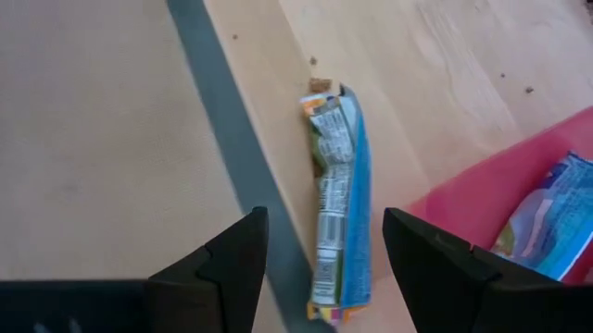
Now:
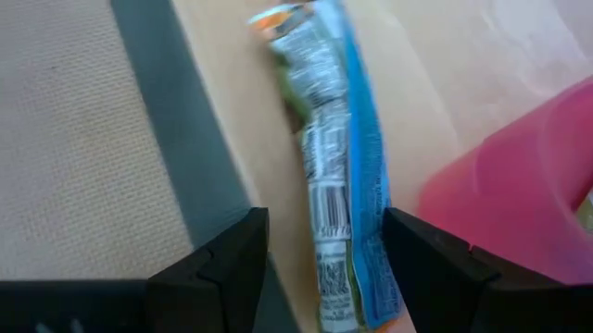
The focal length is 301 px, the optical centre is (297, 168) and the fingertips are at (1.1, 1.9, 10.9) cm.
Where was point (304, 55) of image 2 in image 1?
[330, 131]
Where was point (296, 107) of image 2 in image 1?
[319, 161]
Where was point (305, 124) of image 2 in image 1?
[323, 173]
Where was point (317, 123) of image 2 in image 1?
[331, 175]
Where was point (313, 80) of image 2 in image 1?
[334, 147]
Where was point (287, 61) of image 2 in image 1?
[319, 132]
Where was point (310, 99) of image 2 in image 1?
[329, 159]
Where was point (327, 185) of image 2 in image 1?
[331, 215]
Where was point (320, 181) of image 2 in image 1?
[327, 212]
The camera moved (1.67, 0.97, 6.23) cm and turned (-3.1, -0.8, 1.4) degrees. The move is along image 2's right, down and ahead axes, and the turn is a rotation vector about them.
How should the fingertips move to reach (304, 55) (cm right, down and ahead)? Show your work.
Match in image 1: (330, 131)
Lens distortion: small
Without the rotation = (330, 131) rotated by (3.1, 0.8, -1.4) degrees = (333, 113)
Shift in y = 113 - 55 = 58 px
Pixels from centre = 113 - 168 = -55 px
Depth = (focal length * move down - pixels from centre * move ahead) / shift = (301 * 0.97 - (-55) * 6.23) / 58 = (291.97 - (-342.65)) / 58 = 634.62 / 58 = 10.9 cm
Right of the camera = (x - centre x) * depth / focal length = (304 - 297) * 10.9 / 301 = 0.3 cm
Down from the camera = (y - centre y) * depth / focal length = (55 - 168) * 10.9 / 301 = -4.1 cm
Offset = (right, down, depth) - fingertips = (0.3, -4.1, 10.9) - (1.1, 1.9, 10.9) = (-0.8, -6.0, 0.0) cm
Is that point where the fingertips would close? no
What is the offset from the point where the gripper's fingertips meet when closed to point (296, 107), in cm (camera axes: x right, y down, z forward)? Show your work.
Match in image 1: (319, 161)
Lens distortion: small
Without the rotation = (319, 161) rotated by (3.1, 0.8, -1.4) degrees = (323, 144)
Shift in y = 144 - 107 = 37 px
Pixels from centre = 144 - 168 = -24 px
Depth = (focal length * move down - pixels from centre * move ahead) / shift = (301 * 0.97 - (-24) * 6.23) / 37 = (291.97 - (-149.52)) / 37 = 441.49 / 37 = 11.9 cm
Right of the camera = (x - centre x) * depth / focal length = (296 - 297) * 11.9 / 301 = 0.0 cm
Down from the camera = (y - centre y) * depth / focal length = (107 - 168) * 11.9 / 301 = -2.4 cm
Offset = (right, down, depth) - fingertips = (0.0, -2.4, 11.9) - (1.1, 1.9, 10.9) = (-1.1, -4.3, 1.0) cm
Is that point where the fingertips would close? no
